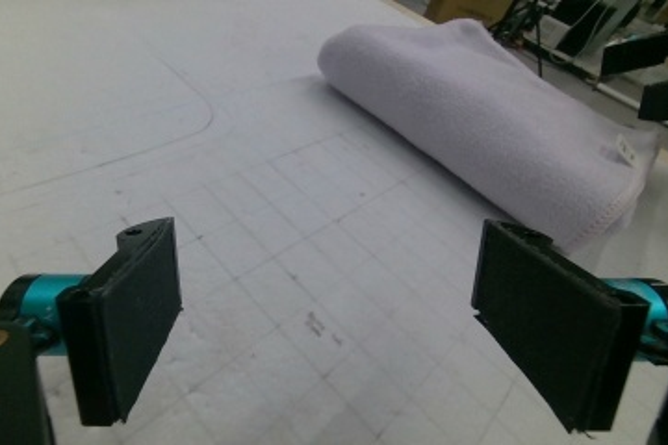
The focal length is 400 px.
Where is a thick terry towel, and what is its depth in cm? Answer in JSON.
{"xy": [433, 78], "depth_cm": 23.0}
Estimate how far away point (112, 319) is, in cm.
6.6
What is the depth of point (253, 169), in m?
0.199
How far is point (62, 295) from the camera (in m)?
0.065
